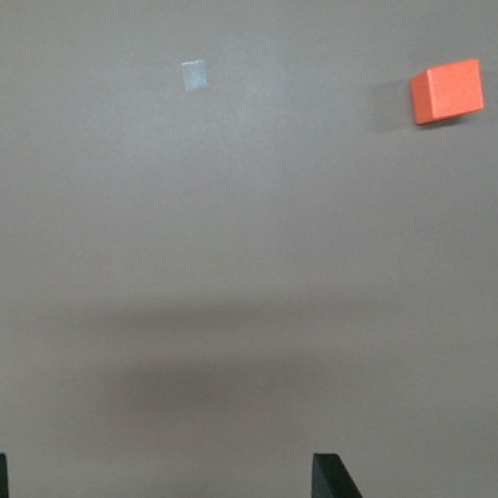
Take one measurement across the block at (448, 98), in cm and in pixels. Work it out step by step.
Real span ≈ 5.0 cm
Edge pixels: (442, 65), (452, 116)
Span in the image = √((452 - 442)² + (116 - 65)²) = 52 px
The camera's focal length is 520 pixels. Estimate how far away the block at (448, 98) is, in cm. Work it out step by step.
Depth = focal length · real span / span in the image = 520 · 5.0 / 52 = 50.0 cm
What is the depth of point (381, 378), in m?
0.592
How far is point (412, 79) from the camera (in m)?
0.540
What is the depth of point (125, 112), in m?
0.564
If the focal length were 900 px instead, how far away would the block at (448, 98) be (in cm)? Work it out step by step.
Depth = focal length · real span / span in the image = 900 · 5.0 / 52 = 86.5 cm
